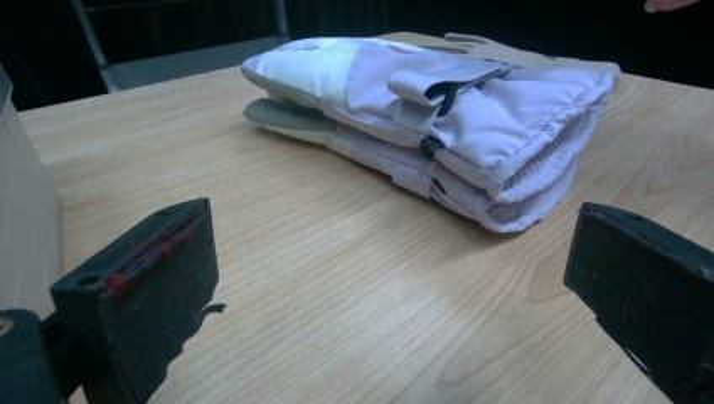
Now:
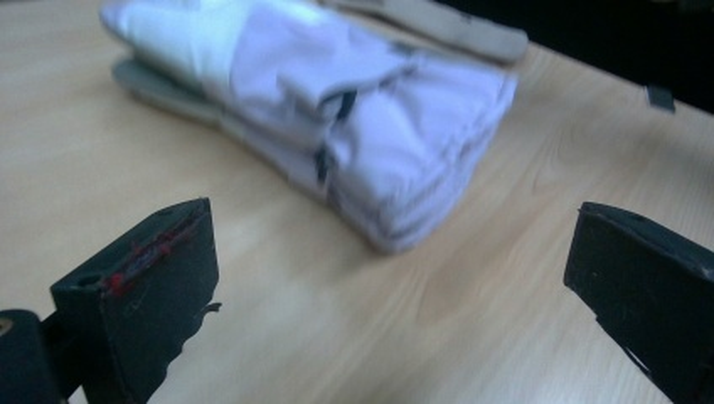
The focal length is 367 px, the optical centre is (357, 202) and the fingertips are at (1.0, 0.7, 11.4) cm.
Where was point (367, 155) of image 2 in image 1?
[471, 135]
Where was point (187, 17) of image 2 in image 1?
[309, 55]
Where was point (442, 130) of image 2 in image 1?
[541, 110]
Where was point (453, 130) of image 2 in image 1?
[553, 109]
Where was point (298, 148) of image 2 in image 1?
[404, 144]
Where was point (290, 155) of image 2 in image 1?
[394, 158]
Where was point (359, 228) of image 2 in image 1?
[463, 212]
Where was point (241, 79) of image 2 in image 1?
[354, 92]
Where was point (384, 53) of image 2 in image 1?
[480, 62]
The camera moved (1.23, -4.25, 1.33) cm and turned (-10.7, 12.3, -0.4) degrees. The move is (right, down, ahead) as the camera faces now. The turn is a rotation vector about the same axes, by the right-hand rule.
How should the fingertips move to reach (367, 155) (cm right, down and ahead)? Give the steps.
Same point in image 1: (471, 135)
Lens distortion: small
Without the rotation = (471, 135) rotated by (10.7, -12.3, 0.4) degrees = (393, 66)
Disparity in y = 66 − 155 = -89 px
Pixels from centre = 66 − 202 = -136 px
Depth = (focal length × move down − pixels from centre × move ahead) / disparity = (367 × (-4.25) − (-136) × 1.33) / (-89) = (-1559.75 − (-180.88)) / (-89) = -1378.87 / (-89) = 15.5 cm
Right of the camera = (x − centre x) × depth / focal length = (367 − 357) × 15.5 / 367 = 0.4 cm
Down from the camera = (y − centre y) × depth / focal length = (155 − 202) × 15.5 / 367 = -2.0 cm
From the fingertips = (right, down, depth) − fingertips = (0.4, -2.0, 15.5) − (1.0, 0.7, 11.4) = (-0.6, -2.7, 4.1) cm
Between the fingers? no
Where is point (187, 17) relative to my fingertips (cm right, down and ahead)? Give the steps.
Same point in image 1: (309, 55)
Lens distortion: small
Without the rotation = (309, 55) rotated by (10.7, -12.3, 0.4) degrees = (217, -45)
Disparity in y = -45 − 17 = -62 px
Pixels from centre = -45 − 202 = -247 px
Depth = (focal length × move down − pixels from centre × move ahead) / disparity = (367 × (-4.25) − (-247) × 1.33) / (-62) = (-1559.75 − (-328.51)) / (-62) = -1231.24 / (-62) = 19.9 cm
Right of the camera = (x − centre x) × depth / focal length = (187 − 357) × 19.9 / 367 = -9.2 cm
Down from the camera = (y − centre y) × depth / focal length = (17 − 202) × 19.9 / 367 = -10.0 cm
From the fingertips = (right, down, depth) − fingertips = (-9.2, -10.0, 19.9) − (1.0, 0.7, 11.4) = (-10.2, -10.7, 8.5) cm
Between the fingers? no
